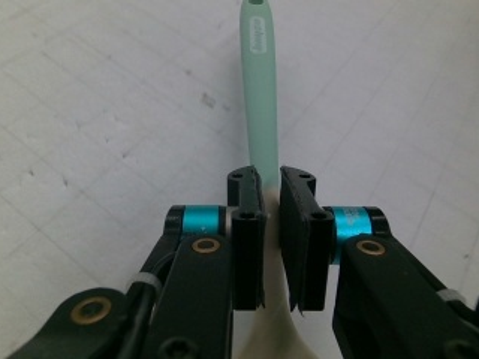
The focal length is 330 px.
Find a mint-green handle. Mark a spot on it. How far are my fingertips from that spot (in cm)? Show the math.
Where the fingertips would meet: pixel (264, 201), depth ≈ 11.4 cm
Mint-green handle: pixel (259, 90), depth ≈ 11.7 cm
Forward = object depth - fingertip depth = 11.7 - 11.4 = 0.3 cm
Right of the fingertips ≈ -0.1 cm
Down from the fingertips ≈ -4.0 cm
Straight-line distance = √(forward² + right² + down²) = √(0.3² + (-0.1)² + (-4.0)²) = 4.0 cm
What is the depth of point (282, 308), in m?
0.090
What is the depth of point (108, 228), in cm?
12.4
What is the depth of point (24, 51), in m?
0.160
